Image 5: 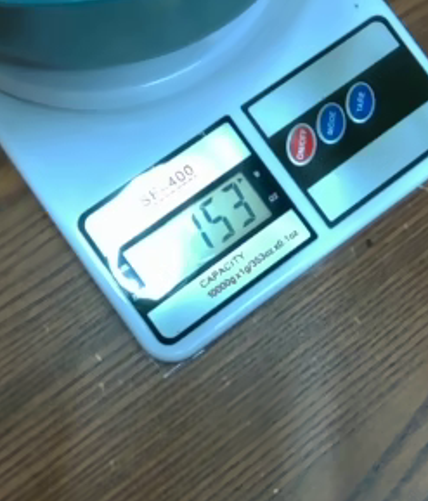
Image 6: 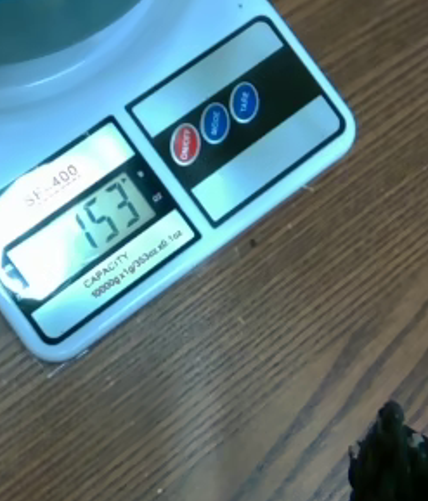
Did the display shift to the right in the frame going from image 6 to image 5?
Yes
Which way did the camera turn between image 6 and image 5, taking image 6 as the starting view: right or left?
Left
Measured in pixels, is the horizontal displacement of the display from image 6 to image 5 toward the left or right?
Right
